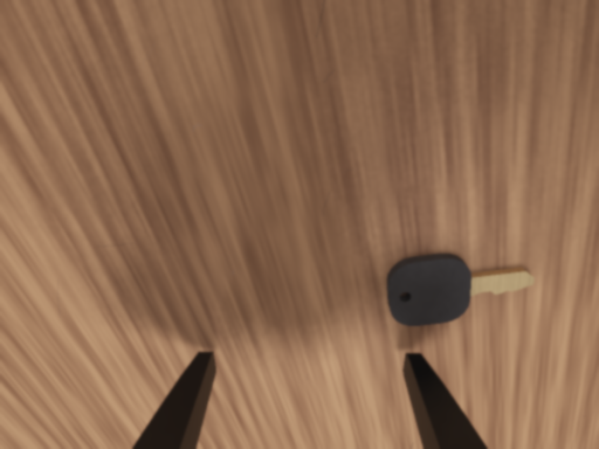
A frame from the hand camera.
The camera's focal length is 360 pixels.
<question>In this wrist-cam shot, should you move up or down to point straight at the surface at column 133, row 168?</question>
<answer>up</answer>
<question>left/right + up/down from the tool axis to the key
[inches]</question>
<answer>right by 1.7 and up by 1.1</answer>
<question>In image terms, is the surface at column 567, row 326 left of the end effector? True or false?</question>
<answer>False</answer>
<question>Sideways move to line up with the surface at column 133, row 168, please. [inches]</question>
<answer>left by 2.0</answer>
